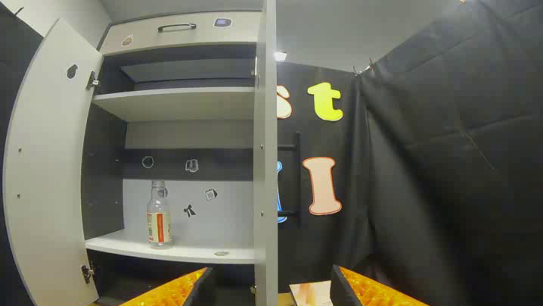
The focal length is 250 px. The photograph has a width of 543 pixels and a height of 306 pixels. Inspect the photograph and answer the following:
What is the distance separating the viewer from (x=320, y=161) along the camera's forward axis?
1149mm

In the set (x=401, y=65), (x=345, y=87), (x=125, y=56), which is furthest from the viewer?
(x=345, y=87)

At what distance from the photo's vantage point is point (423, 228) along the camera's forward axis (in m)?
0.783

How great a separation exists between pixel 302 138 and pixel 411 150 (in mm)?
519

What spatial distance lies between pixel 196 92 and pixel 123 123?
40.5cm

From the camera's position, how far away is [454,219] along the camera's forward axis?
2.132ft

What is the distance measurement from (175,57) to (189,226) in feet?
2.114

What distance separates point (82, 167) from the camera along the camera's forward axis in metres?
0.508

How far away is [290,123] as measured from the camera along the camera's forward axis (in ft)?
3.880

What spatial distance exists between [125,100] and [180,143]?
0.934 feet

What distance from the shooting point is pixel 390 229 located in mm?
955

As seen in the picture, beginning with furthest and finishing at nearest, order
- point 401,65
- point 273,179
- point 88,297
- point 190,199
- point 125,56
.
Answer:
point 401,65 > point 190,199 > point 125,56 > point 88,297 > point 273,179

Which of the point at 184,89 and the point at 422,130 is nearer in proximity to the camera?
the point at 184,89

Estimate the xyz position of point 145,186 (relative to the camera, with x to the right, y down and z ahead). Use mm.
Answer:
(-458, 132, 785)

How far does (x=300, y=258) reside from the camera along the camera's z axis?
3.295 ft

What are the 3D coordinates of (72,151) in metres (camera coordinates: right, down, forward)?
(-0.497, -0.016, 0.451)

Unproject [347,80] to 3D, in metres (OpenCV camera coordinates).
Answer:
(0.468, -0.513, 1.386)

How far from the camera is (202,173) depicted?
82.0 cm

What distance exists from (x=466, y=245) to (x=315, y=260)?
68.6 cm

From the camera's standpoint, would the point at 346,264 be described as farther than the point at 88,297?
Yes

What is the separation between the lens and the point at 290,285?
74.8 centimetres

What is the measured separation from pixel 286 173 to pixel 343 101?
617 mm

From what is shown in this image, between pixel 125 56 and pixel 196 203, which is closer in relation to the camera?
pixel 125 56
